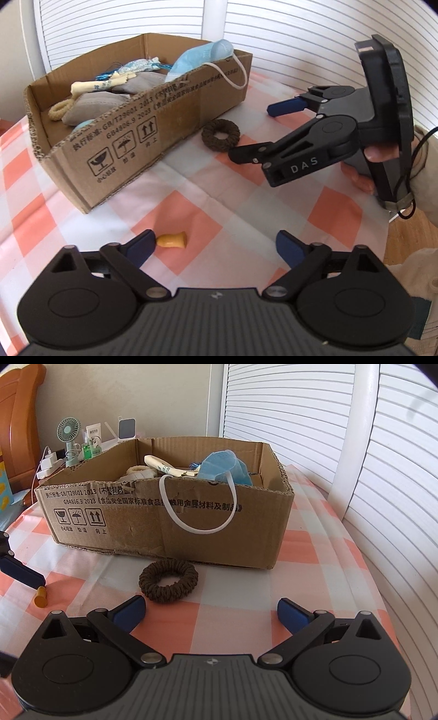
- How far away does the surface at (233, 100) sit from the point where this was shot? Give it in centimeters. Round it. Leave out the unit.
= 25
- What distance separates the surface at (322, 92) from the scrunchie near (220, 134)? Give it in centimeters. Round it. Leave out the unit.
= 14
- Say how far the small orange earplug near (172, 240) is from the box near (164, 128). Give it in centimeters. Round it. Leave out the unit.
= 10
